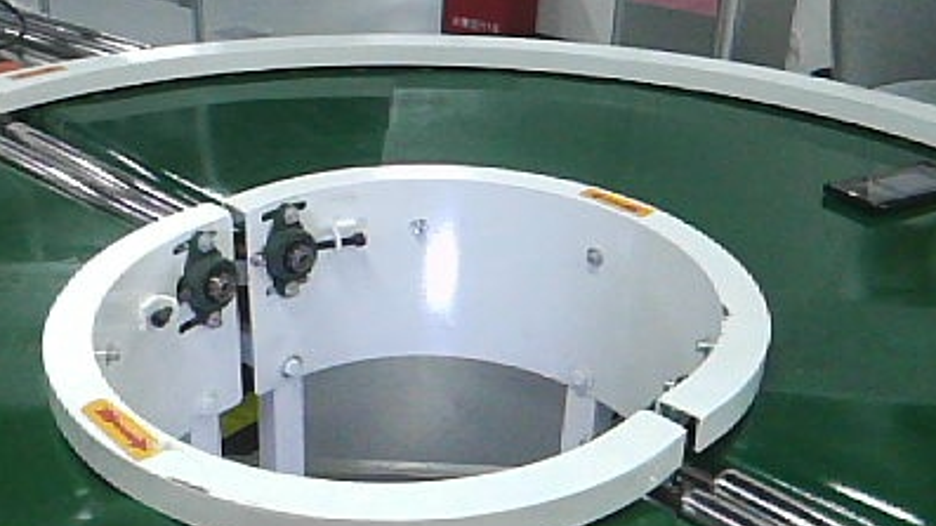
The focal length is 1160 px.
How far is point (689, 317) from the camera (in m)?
1.108
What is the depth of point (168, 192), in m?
1.385
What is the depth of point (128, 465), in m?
0.821
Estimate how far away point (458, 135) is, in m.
1.515
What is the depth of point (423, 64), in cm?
175.4
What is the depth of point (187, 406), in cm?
121.2
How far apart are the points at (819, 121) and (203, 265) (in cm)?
89.8
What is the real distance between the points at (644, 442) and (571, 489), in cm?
8.0
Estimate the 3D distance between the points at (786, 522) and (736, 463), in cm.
7.4
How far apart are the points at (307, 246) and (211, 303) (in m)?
0.135
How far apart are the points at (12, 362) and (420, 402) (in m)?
1.472
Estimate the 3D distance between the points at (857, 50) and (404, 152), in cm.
114.7
